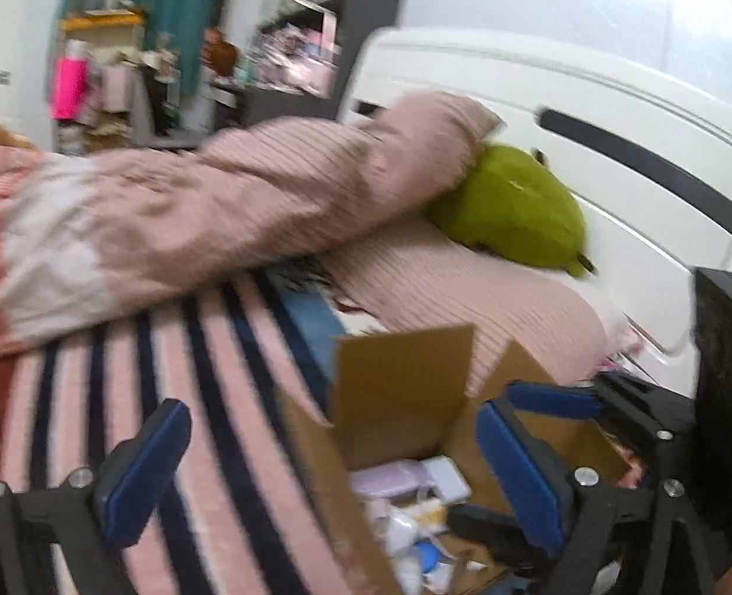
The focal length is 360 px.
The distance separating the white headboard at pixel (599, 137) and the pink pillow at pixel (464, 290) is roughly 48.8cm.
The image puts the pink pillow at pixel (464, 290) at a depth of 54.4cm.
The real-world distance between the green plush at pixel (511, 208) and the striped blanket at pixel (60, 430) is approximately 74.8cm.
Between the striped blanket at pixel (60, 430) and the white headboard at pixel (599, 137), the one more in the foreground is the striped blanket.
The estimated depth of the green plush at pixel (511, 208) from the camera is 60.6cm.
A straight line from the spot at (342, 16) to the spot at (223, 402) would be 152.8cm long.
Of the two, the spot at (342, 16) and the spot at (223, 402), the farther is the spot at (342, 16).
